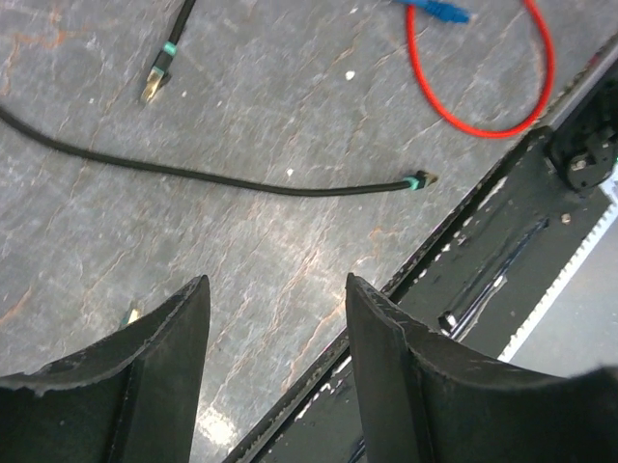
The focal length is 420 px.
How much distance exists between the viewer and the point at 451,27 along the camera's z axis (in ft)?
1.268

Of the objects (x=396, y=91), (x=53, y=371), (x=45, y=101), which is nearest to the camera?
(x=53, y=371)

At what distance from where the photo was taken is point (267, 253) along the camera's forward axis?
1.051ft

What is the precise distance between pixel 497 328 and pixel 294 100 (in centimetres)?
27.5

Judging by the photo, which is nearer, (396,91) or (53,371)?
(53,371)

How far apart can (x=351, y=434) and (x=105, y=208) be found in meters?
0.259

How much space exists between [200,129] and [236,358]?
17.2cm

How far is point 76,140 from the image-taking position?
272mm

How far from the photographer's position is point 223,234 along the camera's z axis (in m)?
0.308

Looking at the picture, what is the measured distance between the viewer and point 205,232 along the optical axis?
0.303 m

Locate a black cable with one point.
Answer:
(157, 170)

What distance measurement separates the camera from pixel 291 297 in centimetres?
32.6

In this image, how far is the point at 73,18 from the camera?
0.273 m

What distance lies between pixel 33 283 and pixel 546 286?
0.438 m

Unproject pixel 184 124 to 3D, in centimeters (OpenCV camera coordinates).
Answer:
(-9.0, -7.7, 29.9)

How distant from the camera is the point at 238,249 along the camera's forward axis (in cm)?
31.2

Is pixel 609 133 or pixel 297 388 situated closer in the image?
pixel 297 388

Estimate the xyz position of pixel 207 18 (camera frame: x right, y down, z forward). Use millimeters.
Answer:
(-76, -158, 306)
